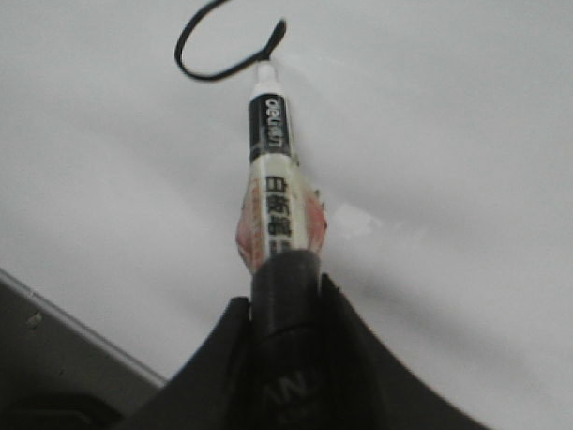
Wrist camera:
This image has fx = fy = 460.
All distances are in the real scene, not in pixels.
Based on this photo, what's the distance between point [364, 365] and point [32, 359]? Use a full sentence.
The vector from point [364, 365] to point [32, 359] has a length of 114.6 cm.
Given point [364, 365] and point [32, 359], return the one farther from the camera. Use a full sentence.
Between point [32, 359] and point [364, 365], the one that lies farther from the camera is point [32, 359].
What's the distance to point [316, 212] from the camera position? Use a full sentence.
In this image, the depth of point [316, 212] is roughly 13.3 cm.
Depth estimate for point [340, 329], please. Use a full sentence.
Seen from the camera, point [340, 329] lies at a depth of 9.1 cm.
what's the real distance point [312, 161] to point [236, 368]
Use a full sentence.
The real-world distance between point [312, 161] and point [236, 368] is approximately 14.6 cm.
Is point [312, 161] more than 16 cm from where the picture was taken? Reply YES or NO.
YES.
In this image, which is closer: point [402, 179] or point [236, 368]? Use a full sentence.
Of point [402, 179] and point [236, 368], the one in front from the camera's view is point [236, 368].
